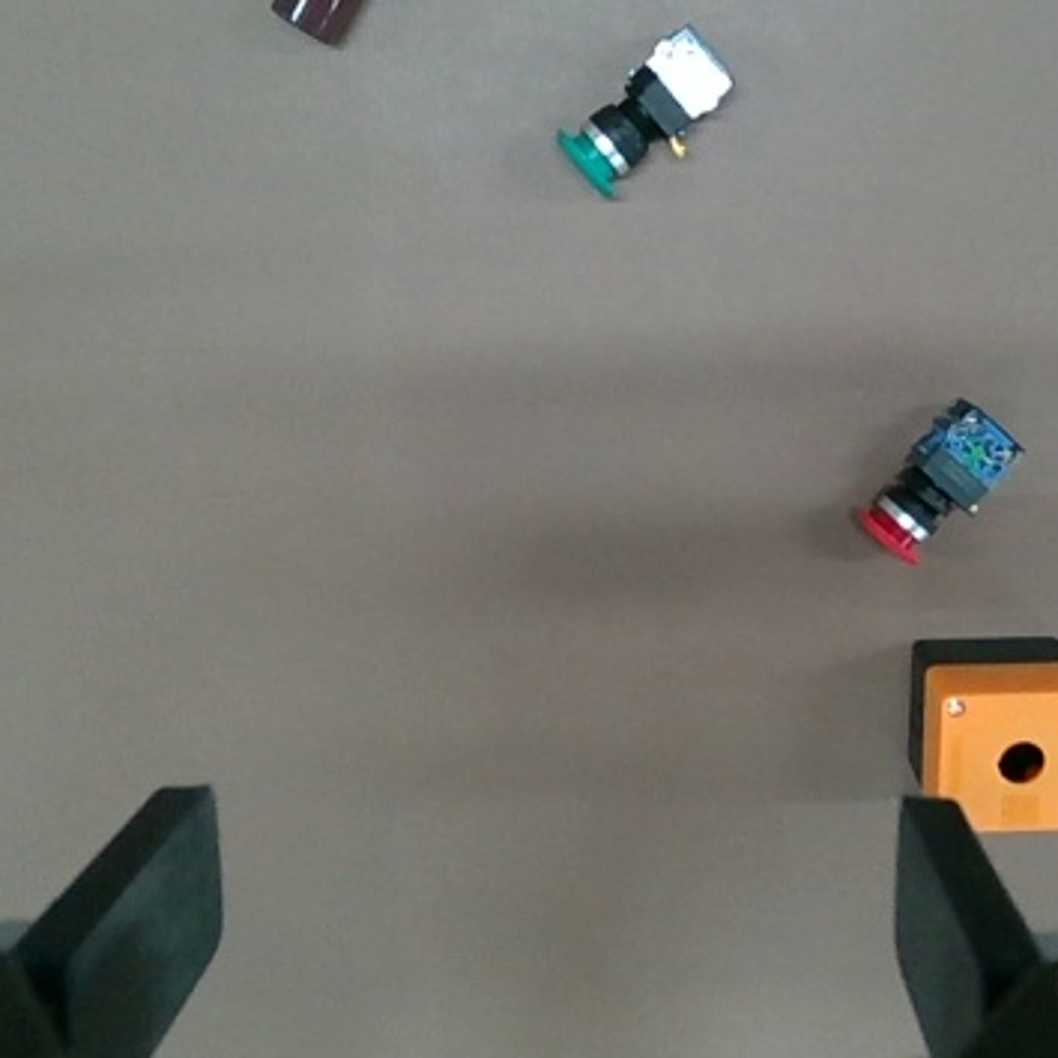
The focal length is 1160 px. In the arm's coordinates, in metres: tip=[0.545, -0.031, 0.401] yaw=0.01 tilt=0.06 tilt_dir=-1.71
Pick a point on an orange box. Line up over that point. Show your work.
Orange box: at (1005, 709)
Where the gripper would land: (620, 376)
Gap right in the picture ≈ 0.178 m
Gap up in the picture ≈ -0.150 m
Picture right, in the arm's axes = (cos(yaw), sin(yaw)) = (cos(0.01), sin(0.01)) = (1.000, 0.010)
Picture up, in the arm's axes = (-sin(yaw), cos(yaw)) = (-0.010, 1.000)
Move = gap right * picture right + gap up * picture up = 0.178 * (1.000, 0.010) + (-0.150) * (-0.010, 1.000) = (0.179, -0.148) m
Target = tip + move = (0.545, -0.031) + (0.179, -0.148) = (0.724, -0.179) m
Distance to move = sqrt(0.179^2 + (-0.148)^2) = 0.232 m
Already lined up (within 0.02 m)? 0.232 >= 0.02, so no
